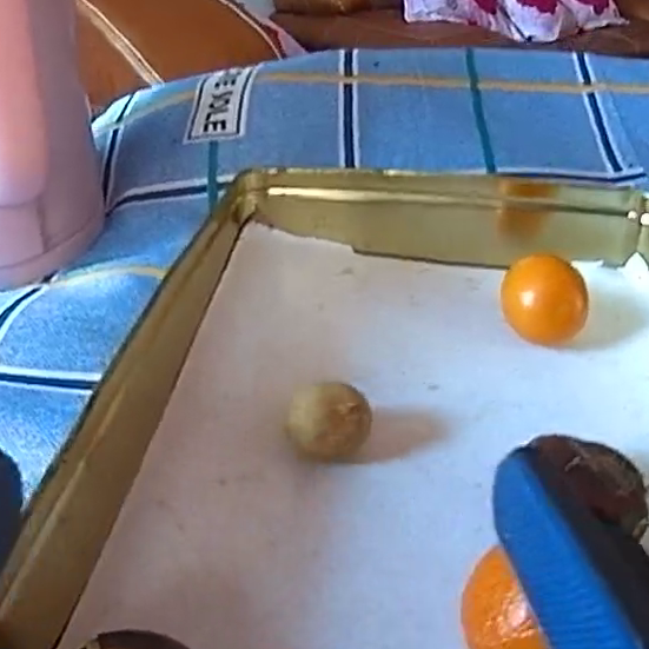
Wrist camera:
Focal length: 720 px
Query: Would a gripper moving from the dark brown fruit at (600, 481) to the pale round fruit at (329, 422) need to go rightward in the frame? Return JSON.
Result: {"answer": "no"}
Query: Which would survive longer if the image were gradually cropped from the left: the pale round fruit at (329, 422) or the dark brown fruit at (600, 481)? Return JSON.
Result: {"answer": "the dark brown fruit"}
